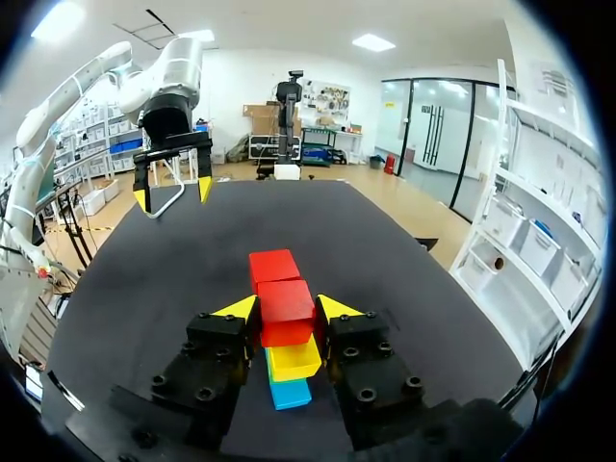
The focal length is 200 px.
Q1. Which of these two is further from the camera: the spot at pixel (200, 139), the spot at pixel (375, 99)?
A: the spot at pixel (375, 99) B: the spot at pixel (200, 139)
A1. A

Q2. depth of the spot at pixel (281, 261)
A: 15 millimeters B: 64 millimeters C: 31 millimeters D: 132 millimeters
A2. D

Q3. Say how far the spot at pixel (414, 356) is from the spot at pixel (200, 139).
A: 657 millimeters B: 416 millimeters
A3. B

